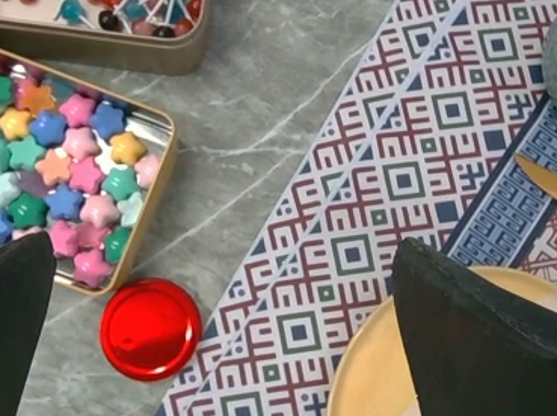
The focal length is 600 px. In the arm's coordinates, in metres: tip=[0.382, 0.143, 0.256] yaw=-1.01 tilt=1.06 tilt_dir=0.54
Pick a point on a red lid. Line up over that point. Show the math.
Red lid: pixel (153, 318)
Going straight down, the gripper lands at: (218, 273)
Error right in the image ≈ -0.040 m
Error up in the image ≈ -0.028 m
Image right, in the arm's axes = (cos(yaw), sin(yaw)) = (cos(-1.01), sin(-1.01)) = (0.532, -0.847)
Image up, in the arm's axes = (-sin(yaw), cos(yaw)) = (0.847, 0.532)
Move = error right · image right + error up · image up = -0.040 · (0.532, -0.847) + (-0.028) · (0.847, 0.532) = (-0.045, 0.019) m
New position = tip + move = (0.382, 0.143) + (-0.045, 0.019) = (0.337, 0.162) m
Distance to move = √((-0.045)² + 0.019²) = 0.049 m
Already lined up (within 0.02 m)? 0.049 ≥ 0.02, so no
